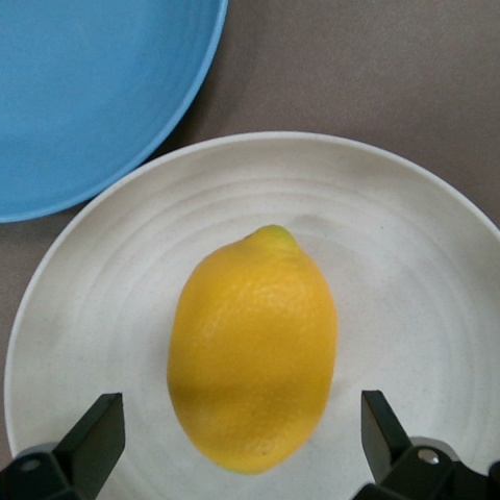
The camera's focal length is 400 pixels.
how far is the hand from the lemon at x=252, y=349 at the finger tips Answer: 45 millimeters
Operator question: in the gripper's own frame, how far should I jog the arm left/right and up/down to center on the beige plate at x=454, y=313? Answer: right by 89 millimeters and up by 33 millimeters
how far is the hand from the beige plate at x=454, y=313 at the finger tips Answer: 96 millimeters
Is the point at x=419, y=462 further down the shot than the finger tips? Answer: yes
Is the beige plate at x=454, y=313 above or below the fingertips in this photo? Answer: above
